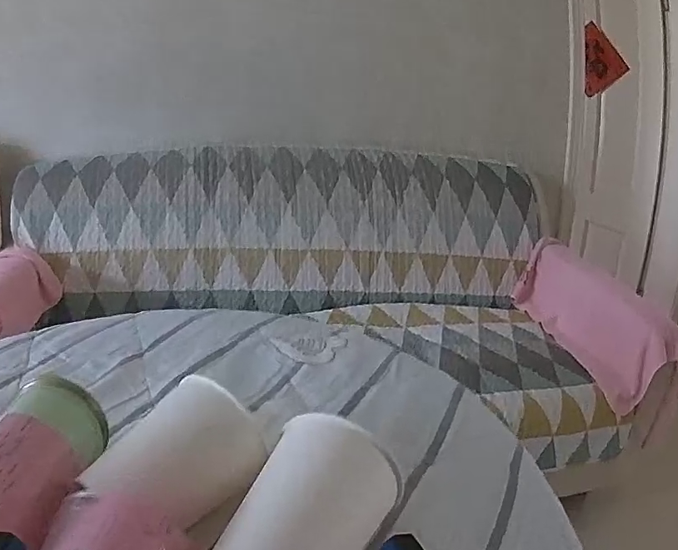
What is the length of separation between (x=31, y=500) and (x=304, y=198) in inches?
49.09

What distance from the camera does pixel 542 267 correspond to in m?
1.50

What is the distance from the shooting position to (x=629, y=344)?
1.12m

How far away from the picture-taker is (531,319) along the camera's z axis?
1.46 metres

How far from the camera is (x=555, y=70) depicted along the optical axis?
5.414 feet

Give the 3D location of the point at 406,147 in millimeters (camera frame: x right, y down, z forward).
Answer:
(227, -411, 1612)

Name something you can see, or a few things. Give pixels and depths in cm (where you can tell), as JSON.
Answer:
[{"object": "door", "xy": [618, 111]}, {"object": "patterned sofa", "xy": [276, 227], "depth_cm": 137.4}, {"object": "white cup", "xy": [305, 518], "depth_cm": 19.5}]

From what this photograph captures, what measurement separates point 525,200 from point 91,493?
1585 millimetres

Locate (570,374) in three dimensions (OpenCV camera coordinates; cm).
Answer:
(57.9, 20.2, 115.9)

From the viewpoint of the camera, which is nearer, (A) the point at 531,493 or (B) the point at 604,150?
(A) the point at 531,493

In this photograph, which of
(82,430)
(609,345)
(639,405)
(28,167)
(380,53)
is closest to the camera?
(82,430)

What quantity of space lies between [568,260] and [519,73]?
2.223 feet

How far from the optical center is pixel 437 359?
119.7cm

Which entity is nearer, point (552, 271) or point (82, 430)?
point (82, 430)

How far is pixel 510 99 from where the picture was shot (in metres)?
1.65

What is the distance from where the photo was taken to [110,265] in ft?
4.16

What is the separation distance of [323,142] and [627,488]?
4.636ft

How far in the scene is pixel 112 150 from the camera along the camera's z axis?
4.577ft
